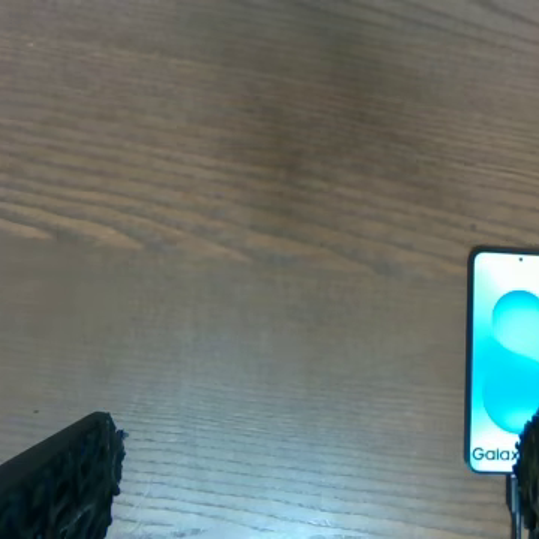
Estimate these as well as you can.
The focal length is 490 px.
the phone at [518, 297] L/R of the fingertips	right
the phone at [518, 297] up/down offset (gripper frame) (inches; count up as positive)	-4
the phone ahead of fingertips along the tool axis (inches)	9
